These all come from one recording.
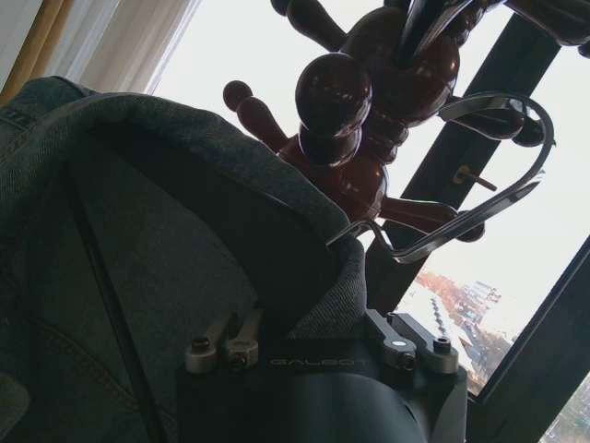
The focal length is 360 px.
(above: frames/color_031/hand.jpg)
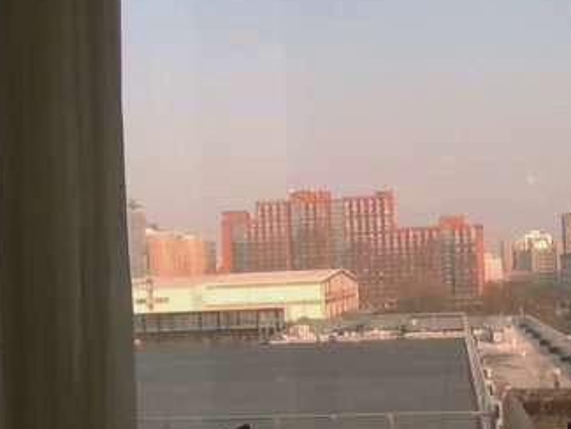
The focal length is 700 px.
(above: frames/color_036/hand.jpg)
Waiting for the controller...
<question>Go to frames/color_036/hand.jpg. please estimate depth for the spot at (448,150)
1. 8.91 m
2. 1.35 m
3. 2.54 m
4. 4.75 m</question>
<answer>2</answer>
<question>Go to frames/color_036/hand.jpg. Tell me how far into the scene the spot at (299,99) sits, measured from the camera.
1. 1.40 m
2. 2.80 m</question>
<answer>1</answer>
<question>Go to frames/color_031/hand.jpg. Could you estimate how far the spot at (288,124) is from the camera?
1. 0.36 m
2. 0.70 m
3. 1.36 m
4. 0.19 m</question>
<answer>3</answer>
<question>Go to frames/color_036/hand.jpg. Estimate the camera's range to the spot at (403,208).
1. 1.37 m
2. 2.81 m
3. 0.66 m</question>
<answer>1</answer>
